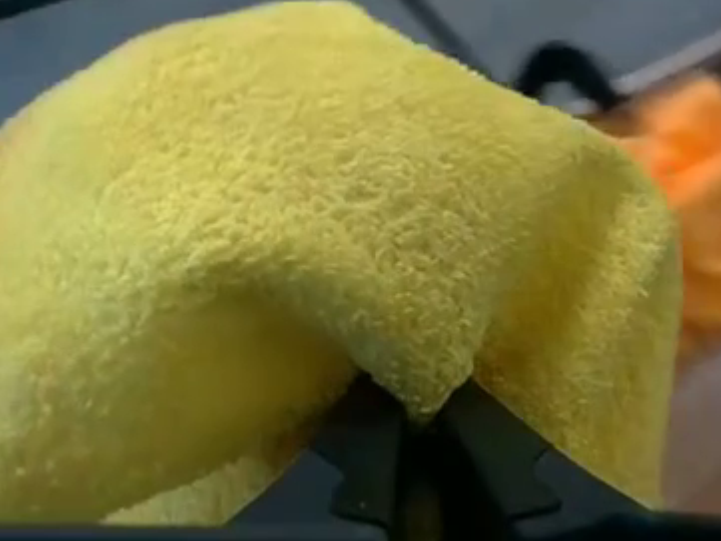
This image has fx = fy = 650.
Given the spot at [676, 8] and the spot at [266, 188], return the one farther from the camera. The spot at [676, 8]
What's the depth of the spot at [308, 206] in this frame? Roughly 9.3 cm
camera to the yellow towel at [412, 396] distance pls Roughly 8.9 cm
